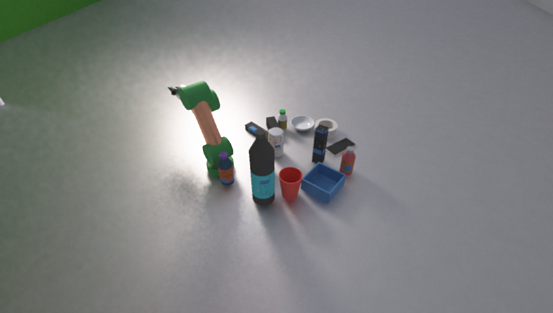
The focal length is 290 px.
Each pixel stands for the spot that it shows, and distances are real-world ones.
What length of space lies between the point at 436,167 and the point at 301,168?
580mm

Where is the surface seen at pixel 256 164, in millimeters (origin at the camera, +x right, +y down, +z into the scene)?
(-66, 27, 974)

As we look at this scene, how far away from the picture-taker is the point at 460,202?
1.118 metres

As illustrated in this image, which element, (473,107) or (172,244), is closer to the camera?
(172,244)

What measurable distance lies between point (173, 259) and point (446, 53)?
2.318 m

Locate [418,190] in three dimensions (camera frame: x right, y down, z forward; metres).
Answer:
(0.565, 0.136, 1.164)

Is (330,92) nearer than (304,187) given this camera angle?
No

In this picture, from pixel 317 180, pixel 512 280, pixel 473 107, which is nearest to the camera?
pixel 512 280

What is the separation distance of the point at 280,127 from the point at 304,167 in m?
0.281

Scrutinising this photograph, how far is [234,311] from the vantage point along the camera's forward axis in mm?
823

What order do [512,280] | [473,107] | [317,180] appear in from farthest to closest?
[473,107] > [317,180] > [512,280]

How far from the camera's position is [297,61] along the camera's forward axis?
2103 mm

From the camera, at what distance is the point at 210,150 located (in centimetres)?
114.9

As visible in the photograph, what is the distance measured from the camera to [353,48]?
2.286m

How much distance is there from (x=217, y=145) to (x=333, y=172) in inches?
18.79

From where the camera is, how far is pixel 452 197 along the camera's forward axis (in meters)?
1.135

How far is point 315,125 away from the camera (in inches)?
55.92

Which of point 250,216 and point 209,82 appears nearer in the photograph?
point 250,216

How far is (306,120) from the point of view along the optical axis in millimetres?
1511

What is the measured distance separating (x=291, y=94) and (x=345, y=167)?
0.706 meters

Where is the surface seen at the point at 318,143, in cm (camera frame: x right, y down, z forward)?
(17.3, -5.5, 121.0)

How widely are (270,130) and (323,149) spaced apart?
0.779 feet

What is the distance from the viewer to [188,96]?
1.084m
